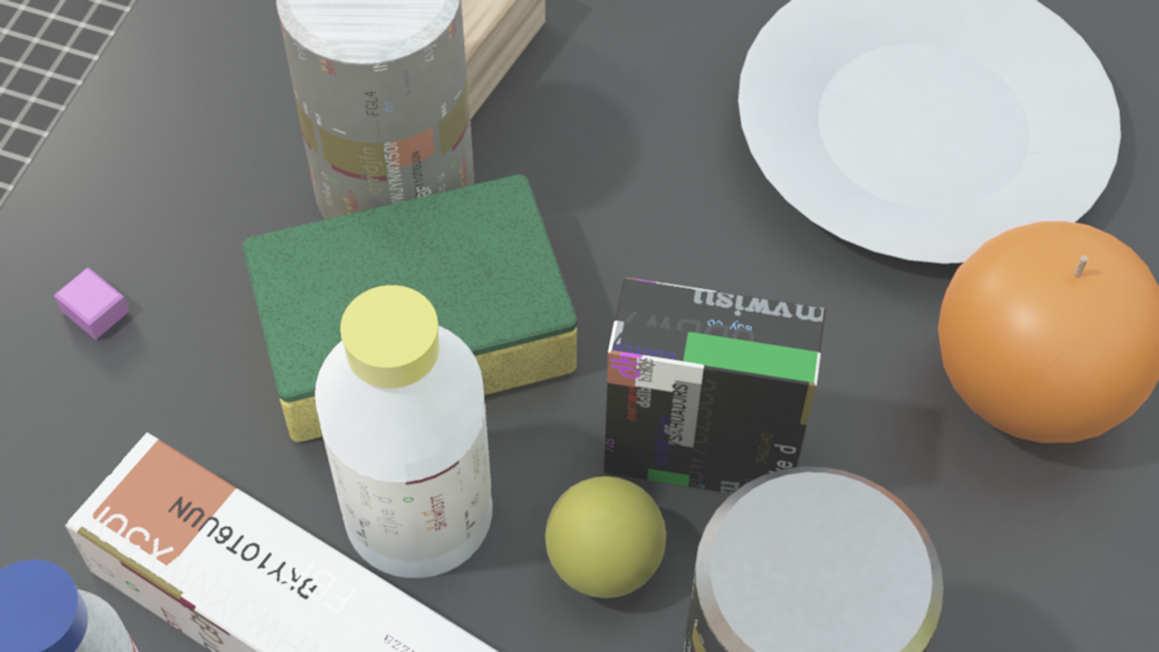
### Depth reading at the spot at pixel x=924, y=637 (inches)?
20.5

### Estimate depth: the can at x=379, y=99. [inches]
25.1

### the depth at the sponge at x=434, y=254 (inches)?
26.6

